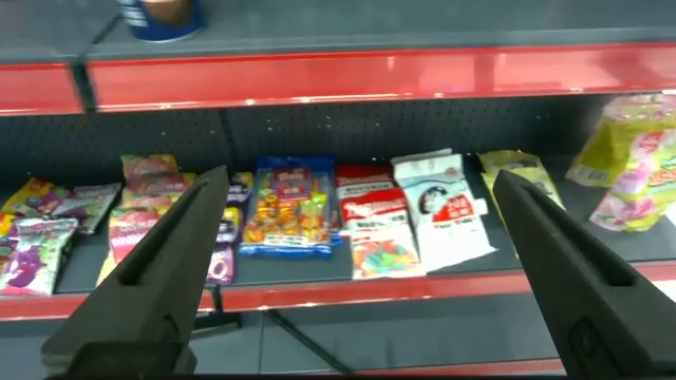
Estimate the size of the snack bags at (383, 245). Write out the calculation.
True span ≈ 16.5 cm
Edges: (374, 191), (389, 277)
Span in pixels = √((389 - 374)² + (277 - 191)²) = 87 px
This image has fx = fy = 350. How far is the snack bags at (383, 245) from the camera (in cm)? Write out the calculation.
Distance from the camera = focal length · true span / span in pixels = 350 · 16.5 / 87 = 66.4 cm
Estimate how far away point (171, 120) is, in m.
0.67
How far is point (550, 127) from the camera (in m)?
0.74
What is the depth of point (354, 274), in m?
0.59
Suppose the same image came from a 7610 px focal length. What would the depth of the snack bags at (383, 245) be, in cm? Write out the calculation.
Distance from the camera = focal length · true span / span in pixels = 7610 · 16.5 / 87 = 1443.3 cm
